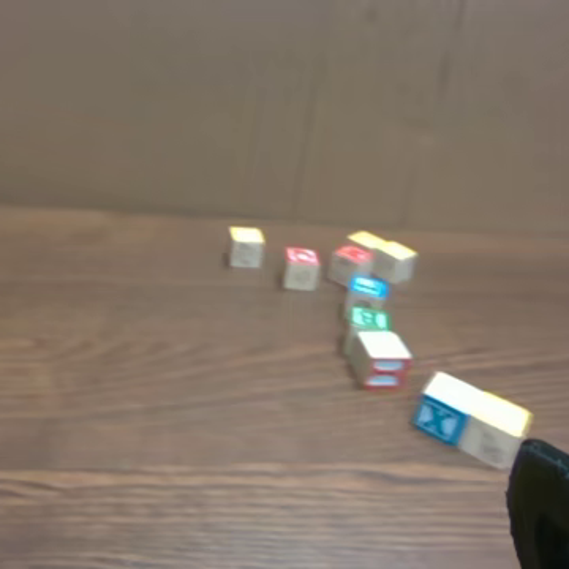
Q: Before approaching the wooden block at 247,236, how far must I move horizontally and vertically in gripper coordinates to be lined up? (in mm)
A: It's 13 millimetres right and 105 millimetres down.
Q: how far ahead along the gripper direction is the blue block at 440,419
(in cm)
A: About 19.0 centimetres along the axis.
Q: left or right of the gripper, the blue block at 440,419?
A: Right, I think.
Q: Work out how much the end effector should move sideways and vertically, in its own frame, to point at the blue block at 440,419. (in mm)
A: It's 135 millimetres right and 152 millimetres down in the gripper's frame.
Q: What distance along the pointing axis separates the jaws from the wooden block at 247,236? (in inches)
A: About 15.8 inches along the axis.
